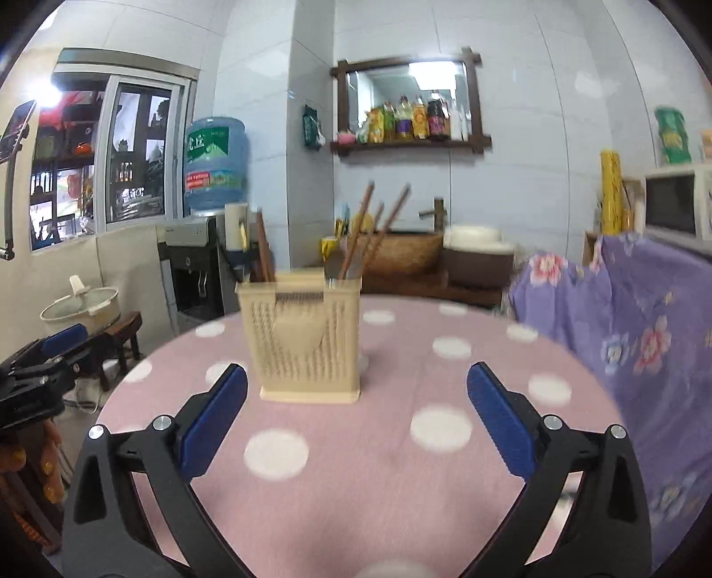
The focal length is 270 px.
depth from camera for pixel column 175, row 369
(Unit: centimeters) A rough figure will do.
37cm.
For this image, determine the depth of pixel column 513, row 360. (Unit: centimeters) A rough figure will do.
The depth is 39cm.
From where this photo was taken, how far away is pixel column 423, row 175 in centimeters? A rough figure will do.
Looks like 118cm.
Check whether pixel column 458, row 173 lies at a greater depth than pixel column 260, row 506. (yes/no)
yes
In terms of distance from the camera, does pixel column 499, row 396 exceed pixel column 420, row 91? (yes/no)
no
